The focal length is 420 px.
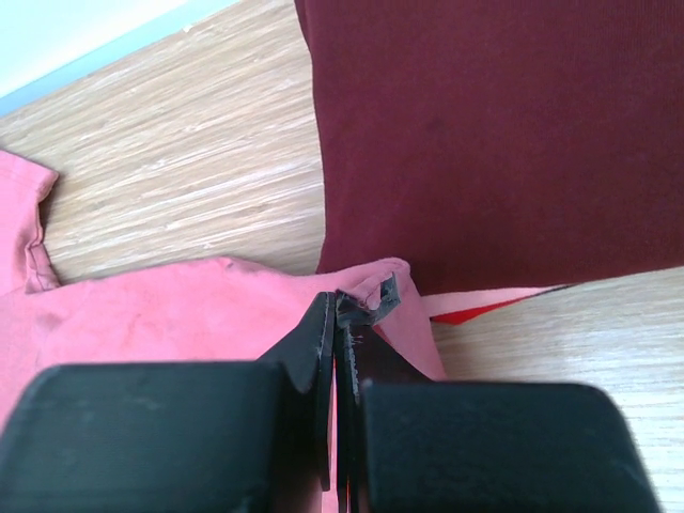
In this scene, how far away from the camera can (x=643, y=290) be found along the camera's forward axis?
0.19 m

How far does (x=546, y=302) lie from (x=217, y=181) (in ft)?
0.73

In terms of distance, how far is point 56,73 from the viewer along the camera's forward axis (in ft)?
1.23

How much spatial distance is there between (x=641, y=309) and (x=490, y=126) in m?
0.12

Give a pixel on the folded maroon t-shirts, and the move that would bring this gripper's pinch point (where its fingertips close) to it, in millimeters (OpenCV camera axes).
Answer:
(491, 128), offset (54, -62, -4)

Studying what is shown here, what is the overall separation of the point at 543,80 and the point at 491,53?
0.02m

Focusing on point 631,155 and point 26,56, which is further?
point 26,56

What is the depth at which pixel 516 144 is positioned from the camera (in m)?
0.14

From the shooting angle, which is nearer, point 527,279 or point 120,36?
point 527,279

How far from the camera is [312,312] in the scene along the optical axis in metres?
0.12

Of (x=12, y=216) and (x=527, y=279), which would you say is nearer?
(x=527, y=279)

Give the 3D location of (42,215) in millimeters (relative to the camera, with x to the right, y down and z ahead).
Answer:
(-262, -35, 360)

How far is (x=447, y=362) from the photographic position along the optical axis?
22.2 centimetres

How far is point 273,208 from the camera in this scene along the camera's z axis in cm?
27.3

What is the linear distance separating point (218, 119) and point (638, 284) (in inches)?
10.80

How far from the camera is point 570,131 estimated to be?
0.13 meters

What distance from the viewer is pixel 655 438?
18.5 cm

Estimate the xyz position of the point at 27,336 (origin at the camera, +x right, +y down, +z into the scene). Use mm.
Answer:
(-256, 65, 335)
